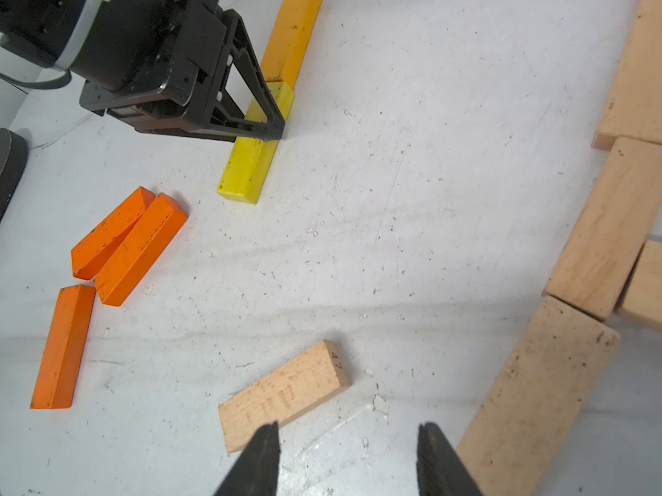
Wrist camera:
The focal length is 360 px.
Can you estimate how wide the loose tan block actually is?
[A] 0.4in [B] 1.1in [C] 1.7in [D] 0.6in
-> B
